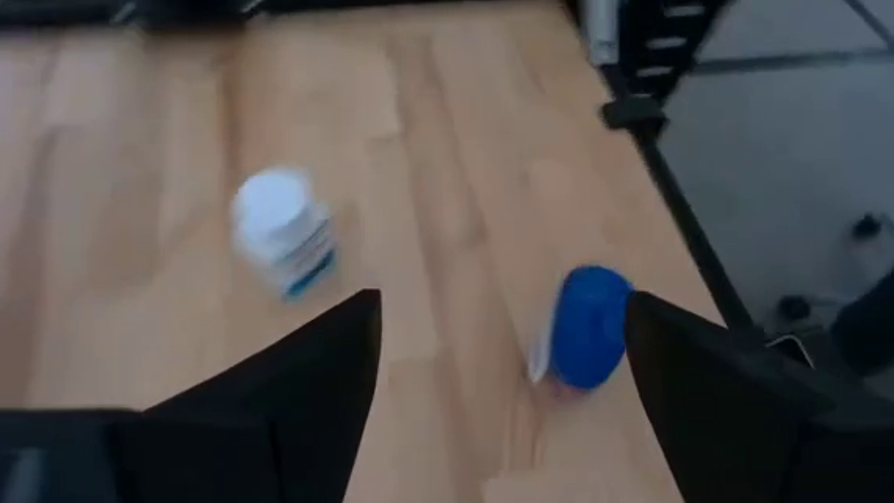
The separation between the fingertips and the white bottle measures 21.3 centimeters.
